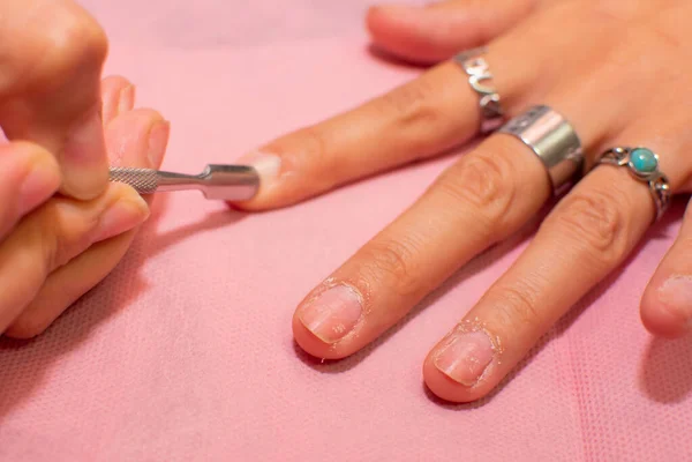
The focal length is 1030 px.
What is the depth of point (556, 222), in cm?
22.8
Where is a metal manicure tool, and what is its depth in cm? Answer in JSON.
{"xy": [202, 181], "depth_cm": 22.0}
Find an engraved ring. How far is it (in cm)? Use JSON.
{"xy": [550, 144], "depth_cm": 24.1}
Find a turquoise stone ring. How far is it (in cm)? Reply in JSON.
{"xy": [642, 172], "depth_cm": 23.2}
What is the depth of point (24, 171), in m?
0.173
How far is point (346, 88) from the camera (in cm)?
28.0
